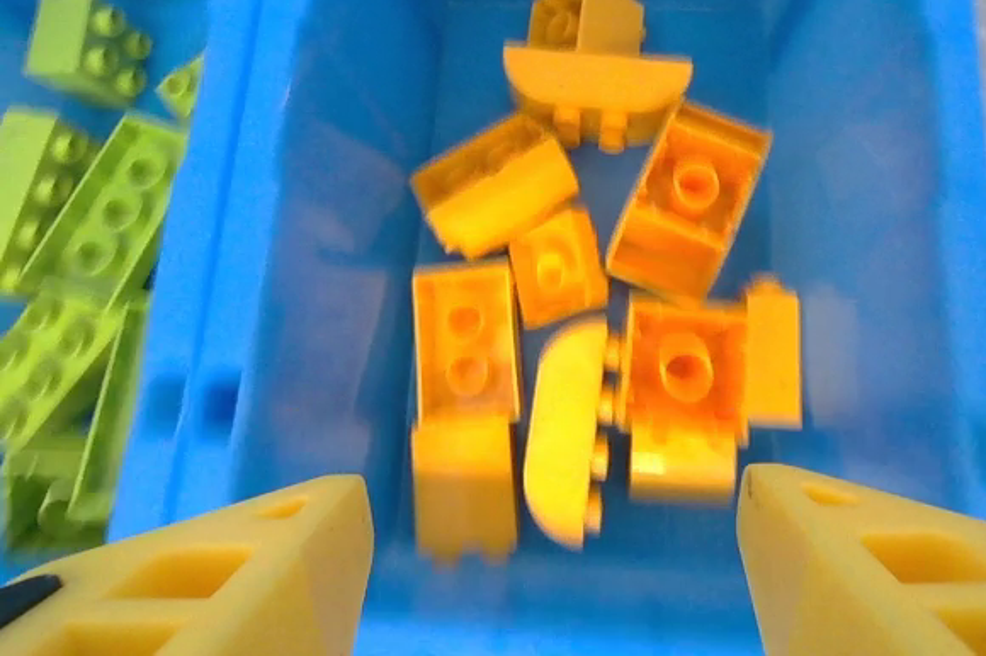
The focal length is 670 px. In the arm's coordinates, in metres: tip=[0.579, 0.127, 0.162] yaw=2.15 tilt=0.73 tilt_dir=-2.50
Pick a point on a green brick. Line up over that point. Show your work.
Green brick: pixel (85, 53)
Going straight down, the gripper lands at: (574, 470)
Error right in the picture ~ -0.170 m
Error up in the picture ~ 0.144 m
Picture right, in the arm's axes = (cos(yaw), sin(yaw)) = (cos(2.15), sin(2.15)) = (-0.547, 0.837)
Picture up, in the arm's axes = (-sin(yaw), cos(yaw)) = (-0.837, -0.547)
Move = error right * picture right + error up * picture up = -0.170 * (-0.547, 0.837) + 0.144 * (-0.837, -0.547) = (-0.028, -0.221) m
Target = tip + move = (0.579, 0.127) + (-0.028, -0.221) = (0.551, -0.094) m
Length of the move = sqrt((-0.028)**2 + (-0.221)**2) = 0.223 m
Lined up before the move (within 0.02 m)? 0.223 >= 0.02, so no
